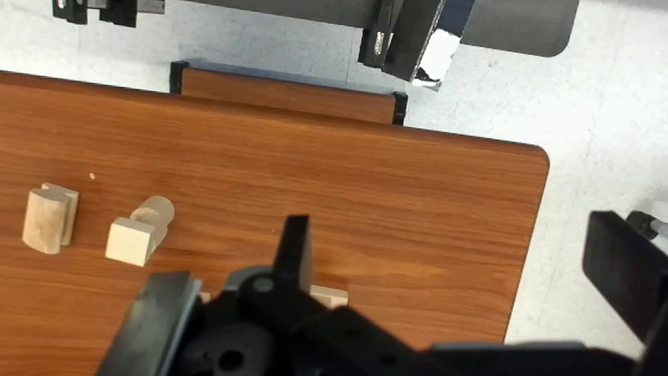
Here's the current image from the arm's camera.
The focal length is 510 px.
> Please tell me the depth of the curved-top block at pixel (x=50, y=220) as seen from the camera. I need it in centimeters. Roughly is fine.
About 45 cm
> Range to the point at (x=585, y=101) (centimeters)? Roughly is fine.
About 129 cm
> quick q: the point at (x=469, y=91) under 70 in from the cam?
Yep
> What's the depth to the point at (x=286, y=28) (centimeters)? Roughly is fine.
About 129 cm
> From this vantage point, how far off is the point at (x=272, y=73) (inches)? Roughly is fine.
About 52 in
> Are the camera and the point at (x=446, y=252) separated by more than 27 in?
Nope
